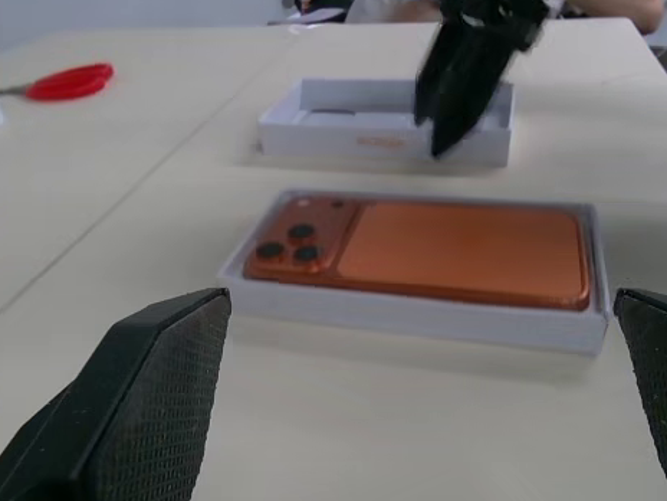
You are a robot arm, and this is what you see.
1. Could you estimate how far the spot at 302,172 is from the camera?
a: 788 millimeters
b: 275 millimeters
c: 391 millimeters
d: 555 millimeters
c
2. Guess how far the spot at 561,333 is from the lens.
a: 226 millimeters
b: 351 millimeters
a
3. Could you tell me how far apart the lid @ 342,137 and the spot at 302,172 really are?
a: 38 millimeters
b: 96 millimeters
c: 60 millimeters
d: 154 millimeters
a
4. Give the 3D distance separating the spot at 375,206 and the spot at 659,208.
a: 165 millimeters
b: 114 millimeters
a
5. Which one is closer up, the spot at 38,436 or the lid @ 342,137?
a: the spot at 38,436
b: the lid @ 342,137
a
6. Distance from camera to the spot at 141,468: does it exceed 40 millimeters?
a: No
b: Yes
b
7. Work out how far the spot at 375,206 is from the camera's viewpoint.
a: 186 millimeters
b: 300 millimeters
b
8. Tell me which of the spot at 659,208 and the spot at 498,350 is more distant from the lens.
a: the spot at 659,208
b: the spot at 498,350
a
